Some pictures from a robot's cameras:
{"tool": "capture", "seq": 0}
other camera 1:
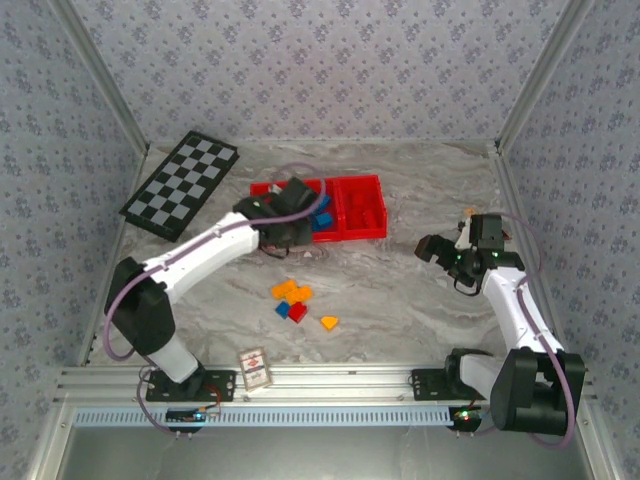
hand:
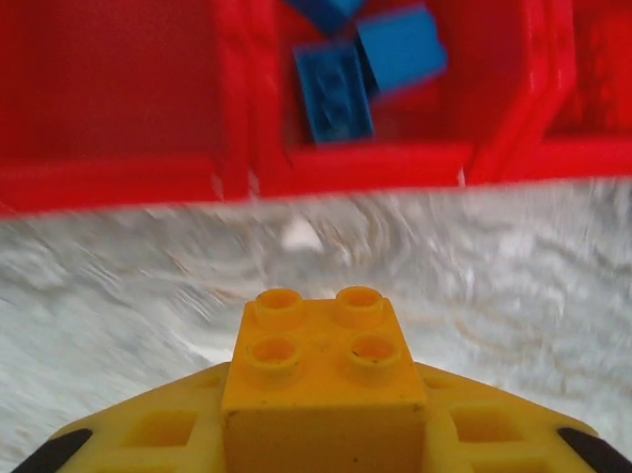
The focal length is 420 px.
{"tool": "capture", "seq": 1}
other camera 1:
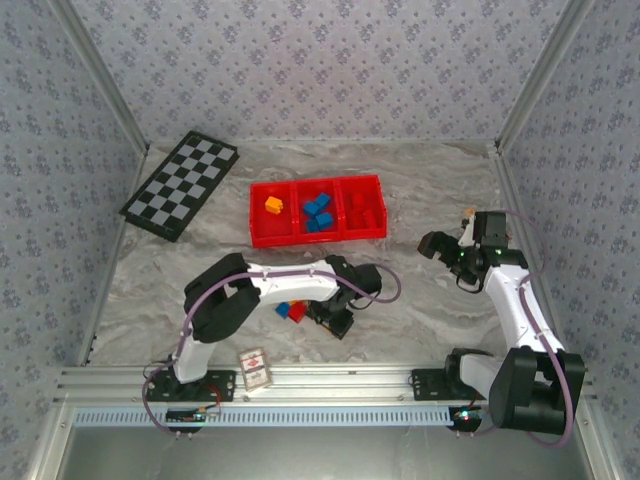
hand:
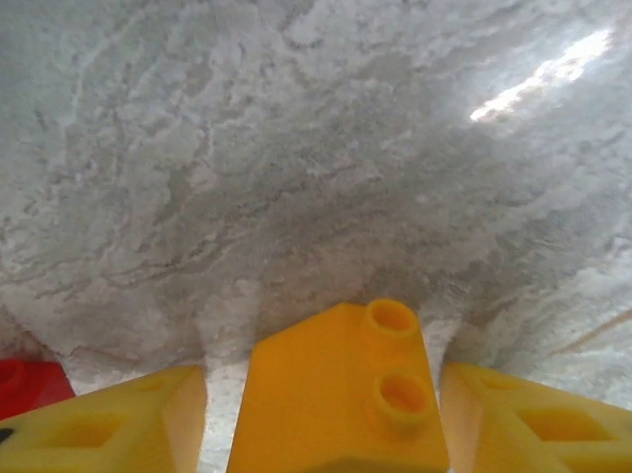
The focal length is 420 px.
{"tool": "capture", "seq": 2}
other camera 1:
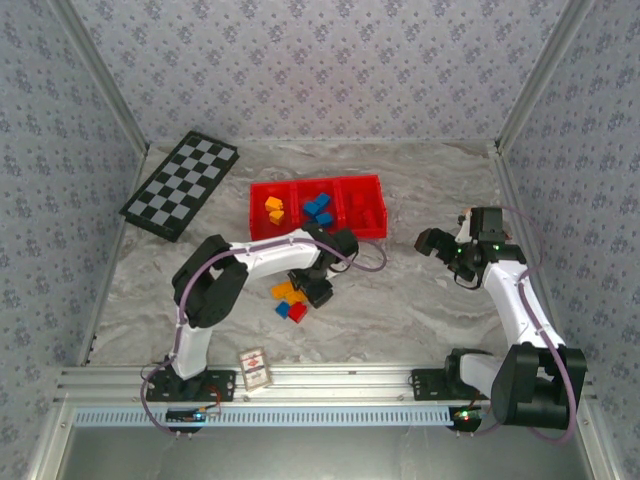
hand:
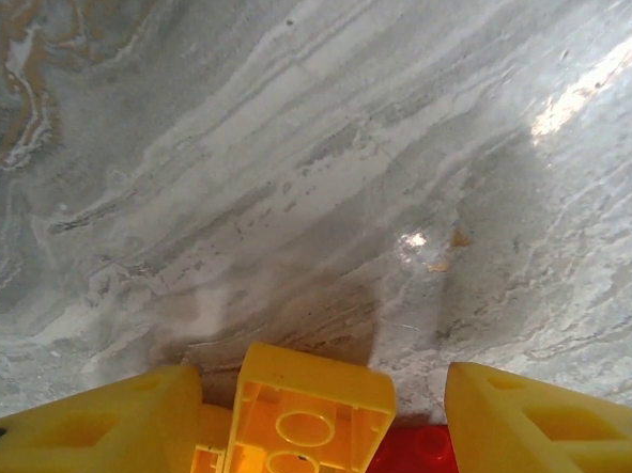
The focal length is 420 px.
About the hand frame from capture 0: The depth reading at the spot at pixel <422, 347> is two hundred forty-eight millimetres.
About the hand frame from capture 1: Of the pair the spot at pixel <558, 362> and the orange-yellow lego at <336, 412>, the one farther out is the spot at pixel <558, 362>.
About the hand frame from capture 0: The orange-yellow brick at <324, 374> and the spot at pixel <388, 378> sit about eleven millimetres from each other.
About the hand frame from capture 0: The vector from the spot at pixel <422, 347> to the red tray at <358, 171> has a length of one hundred seventeen millimetres.
